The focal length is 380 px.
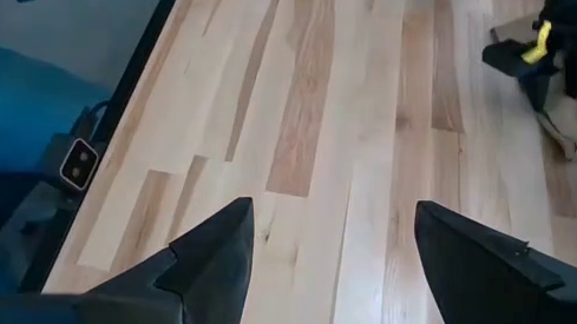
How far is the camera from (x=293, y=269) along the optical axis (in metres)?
0.381

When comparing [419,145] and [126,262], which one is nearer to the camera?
[126,262]

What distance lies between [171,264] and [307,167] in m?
0.362

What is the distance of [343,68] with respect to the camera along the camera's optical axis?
1.606 ft

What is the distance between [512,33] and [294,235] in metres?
0.394

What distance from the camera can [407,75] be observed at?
0.486 meters

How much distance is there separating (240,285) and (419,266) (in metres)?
0.334

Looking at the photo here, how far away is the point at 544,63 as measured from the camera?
0.437 metres

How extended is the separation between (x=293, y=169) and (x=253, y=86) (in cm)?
12.3

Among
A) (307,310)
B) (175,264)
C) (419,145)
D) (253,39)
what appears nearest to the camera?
(175,264)

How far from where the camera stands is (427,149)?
44.0 cm

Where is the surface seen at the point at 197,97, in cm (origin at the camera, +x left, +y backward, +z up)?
(11.0, -46.7, 7.9)

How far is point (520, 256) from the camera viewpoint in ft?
0.231

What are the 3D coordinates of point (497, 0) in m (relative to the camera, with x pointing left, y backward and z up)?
(-0.313, -0.550, 0.242)

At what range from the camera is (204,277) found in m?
0.067

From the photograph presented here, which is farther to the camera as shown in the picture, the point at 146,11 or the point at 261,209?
the point at 146,11

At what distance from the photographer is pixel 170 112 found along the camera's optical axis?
0.457 m

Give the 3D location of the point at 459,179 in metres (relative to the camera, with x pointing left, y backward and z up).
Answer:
(-0.193, -0.424, -0.020)

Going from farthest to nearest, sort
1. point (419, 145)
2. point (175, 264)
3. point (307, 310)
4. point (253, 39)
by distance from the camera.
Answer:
point (253, 39) > point (419, 145) > point (307, 310) > point (175, 264)

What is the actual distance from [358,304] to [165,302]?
0.343m

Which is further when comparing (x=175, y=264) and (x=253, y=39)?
(x=253, y=39)

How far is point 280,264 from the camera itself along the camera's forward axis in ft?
1.255

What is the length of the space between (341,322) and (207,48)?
14.39 inches
